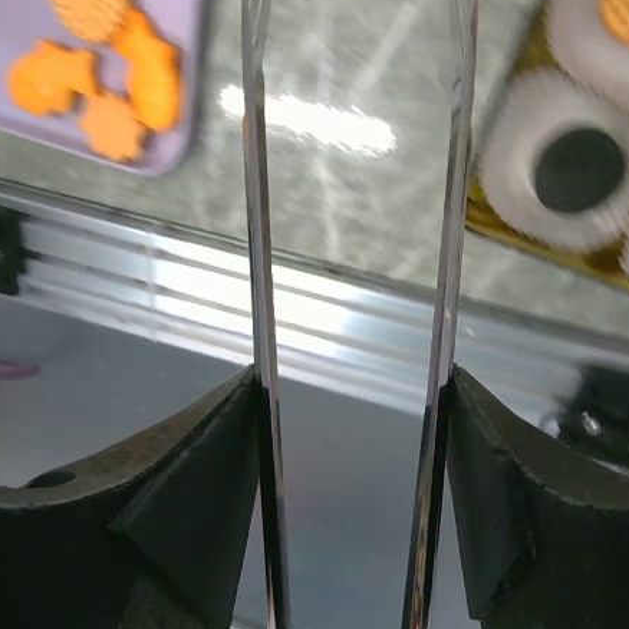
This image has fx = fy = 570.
Could you tell me whether the orange cookie at 109,124 would fit into a gap 0.06 m wide?

Yep

Estimate the distance from the camera to the orange cookie at 109,124. [metres]

0.338 m

